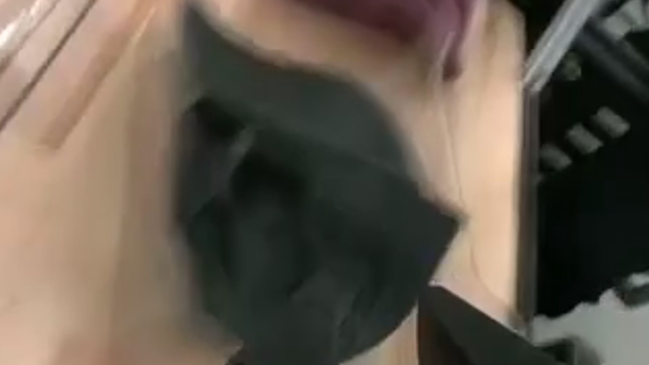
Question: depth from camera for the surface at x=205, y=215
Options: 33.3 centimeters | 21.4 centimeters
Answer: 33.3 centimeters

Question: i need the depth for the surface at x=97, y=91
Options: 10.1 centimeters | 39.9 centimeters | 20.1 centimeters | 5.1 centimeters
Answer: 39.9 centimeters

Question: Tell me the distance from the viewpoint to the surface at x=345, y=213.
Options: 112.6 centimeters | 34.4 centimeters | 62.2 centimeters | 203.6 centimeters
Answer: 34.4 centimeters

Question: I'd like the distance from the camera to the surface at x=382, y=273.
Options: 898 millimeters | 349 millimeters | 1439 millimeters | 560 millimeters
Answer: 349 millimeters

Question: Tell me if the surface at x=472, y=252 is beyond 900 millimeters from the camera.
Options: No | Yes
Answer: No

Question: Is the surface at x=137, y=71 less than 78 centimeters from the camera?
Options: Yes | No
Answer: Yes

